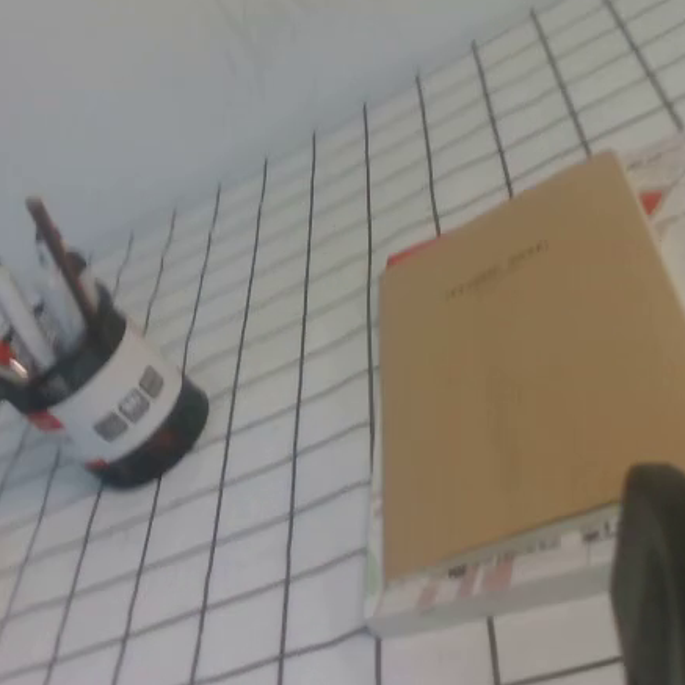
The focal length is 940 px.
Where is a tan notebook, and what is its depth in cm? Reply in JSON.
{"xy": [543, 362], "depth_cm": 40.2}
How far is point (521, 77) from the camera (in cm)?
64.9
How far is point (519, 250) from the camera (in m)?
0.464
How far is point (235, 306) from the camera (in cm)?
65.1
